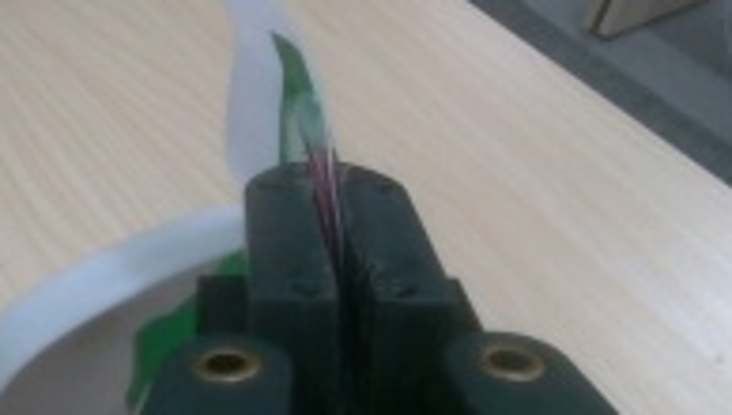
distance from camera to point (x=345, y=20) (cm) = 53.7
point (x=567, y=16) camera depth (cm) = 201.0
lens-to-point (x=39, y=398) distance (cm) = 13.2
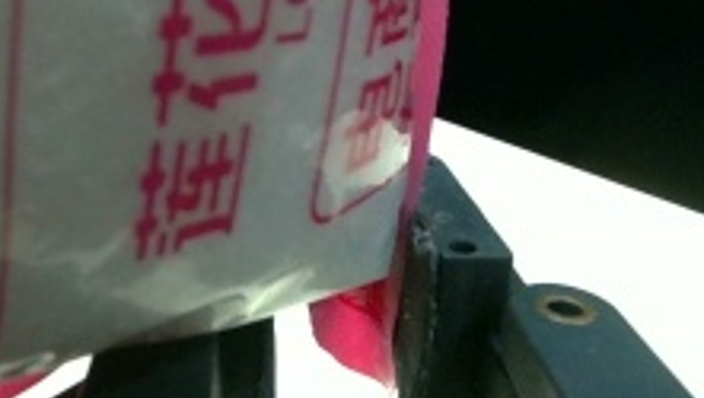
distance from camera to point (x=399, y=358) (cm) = 8.7
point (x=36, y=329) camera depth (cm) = 5.4
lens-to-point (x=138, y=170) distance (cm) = 5.2
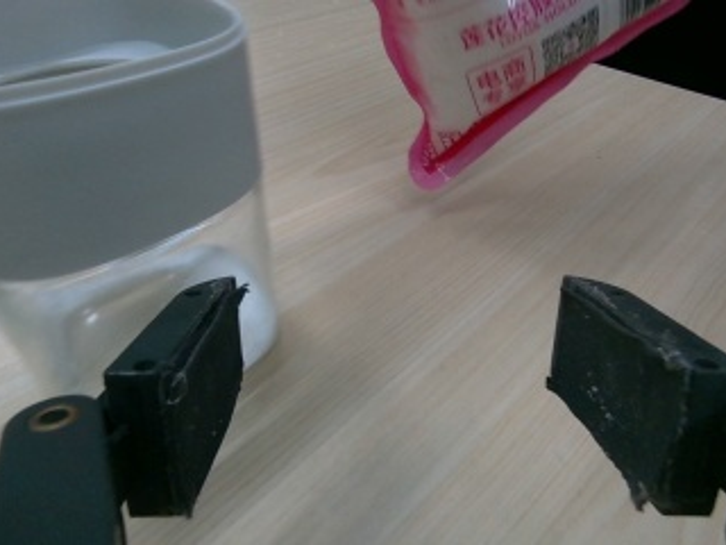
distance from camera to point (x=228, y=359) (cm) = 9.1
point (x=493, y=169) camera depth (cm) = 27.0
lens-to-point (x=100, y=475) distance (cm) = 5.4
